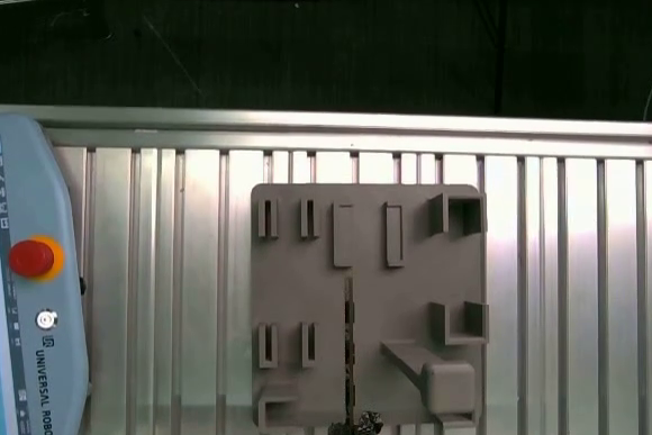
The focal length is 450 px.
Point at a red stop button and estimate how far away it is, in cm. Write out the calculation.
Pixel: (32, 257)
Opposite edges: (32, 241), (32, 277)
Apparent size = 277 − 241 = 36 px
Physical size ≈ 2.8 cm
Depth = focal length × physical size / apparent size = 450 × 2.8 / 36 = 35.0 cm
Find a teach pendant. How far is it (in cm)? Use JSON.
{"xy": [20, 308], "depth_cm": 35.5}
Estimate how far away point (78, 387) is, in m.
0.356
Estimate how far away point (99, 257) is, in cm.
39.2
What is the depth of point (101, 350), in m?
0.390
